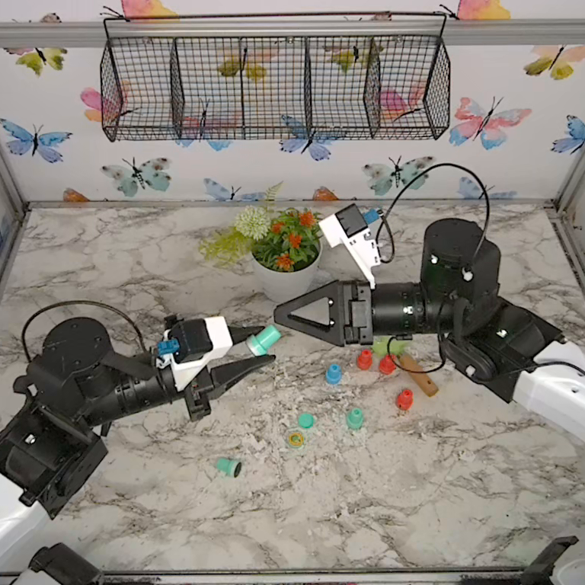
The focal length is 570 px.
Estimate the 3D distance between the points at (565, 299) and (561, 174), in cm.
28.8
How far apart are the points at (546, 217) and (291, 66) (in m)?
0.652
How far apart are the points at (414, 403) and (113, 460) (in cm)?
49.1
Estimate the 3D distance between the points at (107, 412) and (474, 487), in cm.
59.2
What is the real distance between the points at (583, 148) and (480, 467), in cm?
68.4
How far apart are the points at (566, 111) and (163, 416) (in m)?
0.927
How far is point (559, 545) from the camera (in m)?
0.682
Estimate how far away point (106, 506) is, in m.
0.848
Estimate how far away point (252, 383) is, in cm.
96.9
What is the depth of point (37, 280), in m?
1.115
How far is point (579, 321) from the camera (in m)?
1.049
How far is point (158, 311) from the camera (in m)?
1.063
